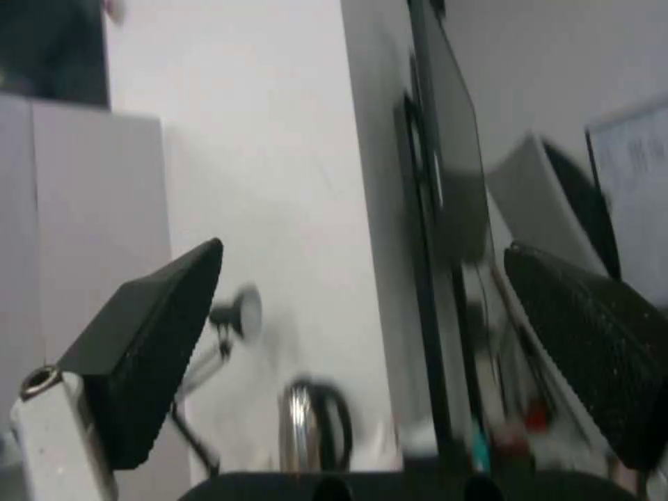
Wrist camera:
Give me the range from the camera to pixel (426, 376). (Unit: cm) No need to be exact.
105 centimeters
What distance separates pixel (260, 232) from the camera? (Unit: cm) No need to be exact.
111 centimeters
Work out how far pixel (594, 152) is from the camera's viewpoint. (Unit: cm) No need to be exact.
209 centimeters
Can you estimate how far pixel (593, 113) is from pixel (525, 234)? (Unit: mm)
1312 millimeters
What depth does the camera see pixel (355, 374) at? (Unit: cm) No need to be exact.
95 centimeters
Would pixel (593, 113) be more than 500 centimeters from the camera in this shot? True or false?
false
